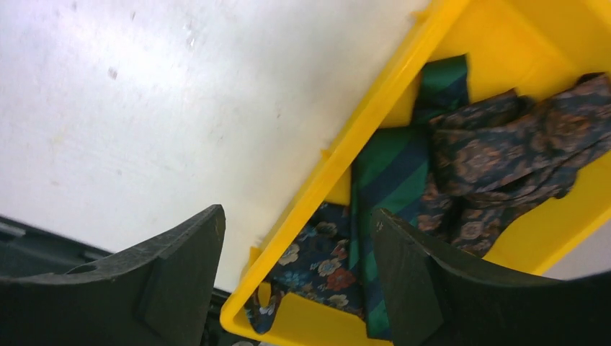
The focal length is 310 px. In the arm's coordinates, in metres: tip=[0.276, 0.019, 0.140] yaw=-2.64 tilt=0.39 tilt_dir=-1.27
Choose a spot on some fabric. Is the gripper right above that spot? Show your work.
Fabric: at (514, 144)
Spot straight below the gripper: (285, 121)
Gap right in the image ≈ 0.171 m
Gap up in the image ≈ -0.004 m
Image right, in the arm's axes = (cos(yaw), sin(yaw)) = (cos(-2.64), sin(-2.64)) = (-0.877, -0.481)
Image up, in the arm's axes = (-sin(yaw), cos(yaw)) = (0.481, -0.877)
Move = gap right × image right + gap up × image up = 0.171 × (-0.877, -0.481) + (-0.004) × (0.481, -0.877) = (-0.152, -0.079) m
New position = tip + move = (0.276, 0.019) + (-0.152, -0.079) = (0.124, -0.060) m
Length of the move = √((-0.152)² + (-0.079)²) = 0.171 m
Lined up (within 0.02 m)? 0.171 ≥ 0.02, so no
